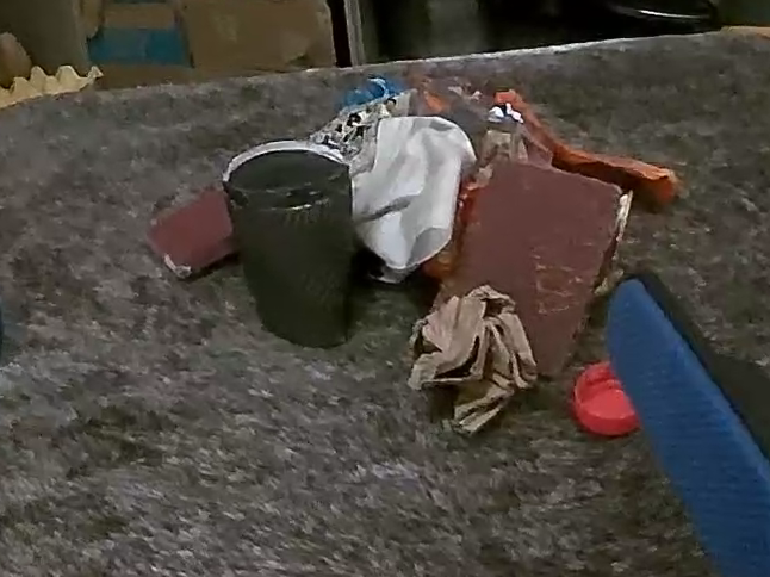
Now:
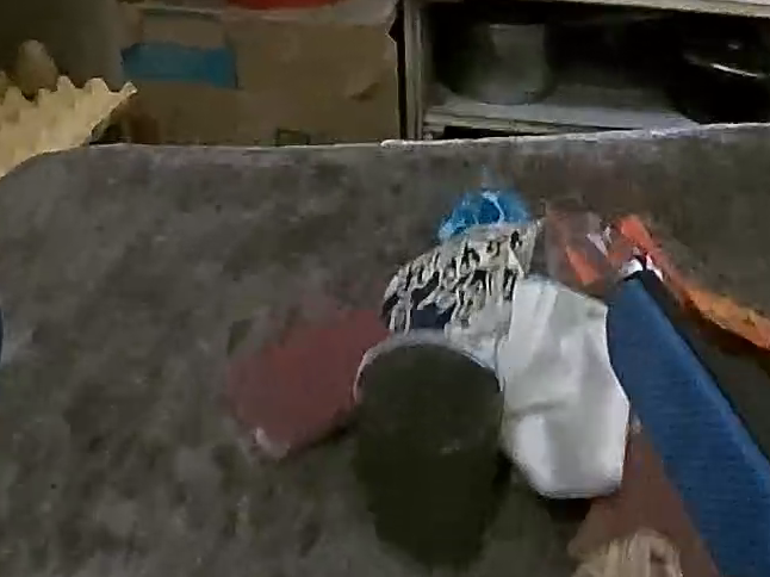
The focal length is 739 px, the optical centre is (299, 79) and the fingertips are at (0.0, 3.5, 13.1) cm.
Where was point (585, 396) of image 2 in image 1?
[428, 182]
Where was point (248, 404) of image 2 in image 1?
[161, 241]
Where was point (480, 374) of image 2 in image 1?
[329, 165]
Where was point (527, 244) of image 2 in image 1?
[401, 104]
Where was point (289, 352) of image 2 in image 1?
[198, 208]
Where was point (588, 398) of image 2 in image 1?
[429, 182]
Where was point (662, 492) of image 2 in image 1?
[503, 261]
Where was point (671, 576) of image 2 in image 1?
[508, 321]
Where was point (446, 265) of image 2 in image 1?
[334, 130]
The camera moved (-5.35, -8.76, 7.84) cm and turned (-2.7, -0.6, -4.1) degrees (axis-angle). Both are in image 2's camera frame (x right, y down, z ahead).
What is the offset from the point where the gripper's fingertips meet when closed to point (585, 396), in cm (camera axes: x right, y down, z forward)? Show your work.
In image 1: (428, 182)
Lens distortion: too large to triangulate
Depth by eye: about 25.4 cm
Right of the camera: about 11.2 cm
Down from the camera: about 12.4 cm
Offset = (right, down, depth) - fingertips = (11.2, 12.4, 25.4) - (0.0, 3.5, 13.1) = (11.2, 8.9, 12.3) cm
Is that point where the fingertips would close? no
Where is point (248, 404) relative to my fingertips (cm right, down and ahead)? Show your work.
In image 1: (161, 241)
Lens distortion: too large to triangulate
Depth by eye: about 32.2 cm
Right of the camera: about -2.4 cm
Down from the camera: about 15.3 cm
Offset = (right, down, depth) - fingertips = (-2.4, 15.3, 32.2) - (0.0, 3.5, 13.1) = (-2.4, 11.8, 19.1) cm
Is that point where the fingertips would close? no
